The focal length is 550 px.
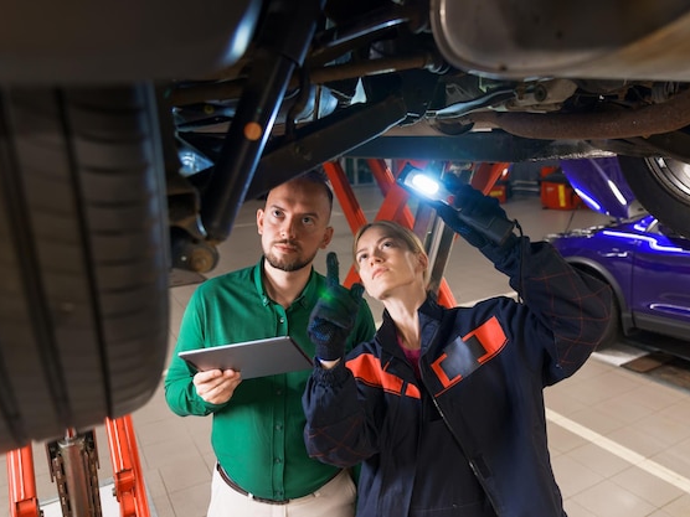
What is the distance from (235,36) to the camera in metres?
0.41

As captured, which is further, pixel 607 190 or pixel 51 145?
pixel 607 190

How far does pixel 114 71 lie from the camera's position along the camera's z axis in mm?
364

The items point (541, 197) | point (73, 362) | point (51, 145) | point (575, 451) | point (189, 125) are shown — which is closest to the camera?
point (51, 145)

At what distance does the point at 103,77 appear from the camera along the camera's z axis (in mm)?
365

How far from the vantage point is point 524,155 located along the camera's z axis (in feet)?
5.32

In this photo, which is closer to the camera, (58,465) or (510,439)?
(510,439)

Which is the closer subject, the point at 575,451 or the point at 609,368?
the point at 575,451

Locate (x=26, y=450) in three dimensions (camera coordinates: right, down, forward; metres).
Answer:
(-0.93, 0.56, 1.61)

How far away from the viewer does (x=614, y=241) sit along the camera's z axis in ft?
10.7

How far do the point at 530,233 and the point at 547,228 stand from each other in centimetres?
51

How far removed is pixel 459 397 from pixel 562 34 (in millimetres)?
886

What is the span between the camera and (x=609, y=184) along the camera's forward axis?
8.63ft

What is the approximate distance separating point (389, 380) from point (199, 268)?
2.46ft

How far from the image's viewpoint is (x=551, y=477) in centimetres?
121

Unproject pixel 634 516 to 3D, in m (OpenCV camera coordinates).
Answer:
(1.10, 0.98, 2.09)

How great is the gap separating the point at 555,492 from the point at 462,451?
0.22 metres

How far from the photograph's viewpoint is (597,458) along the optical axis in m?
2.47

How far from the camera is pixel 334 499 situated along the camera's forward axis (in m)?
1.37

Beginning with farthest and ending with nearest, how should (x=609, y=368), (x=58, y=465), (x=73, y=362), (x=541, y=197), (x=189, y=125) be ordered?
(x=541, y=197) → (x=609, y=368) → (x=58, y=465) → (x=189, y=125) → (x=73, y=362)

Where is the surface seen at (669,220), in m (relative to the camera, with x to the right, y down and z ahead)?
(0.93, -0.11, 1.58)

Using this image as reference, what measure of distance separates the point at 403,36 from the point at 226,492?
1118 mm

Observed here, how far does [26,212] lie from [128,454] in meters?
1.57
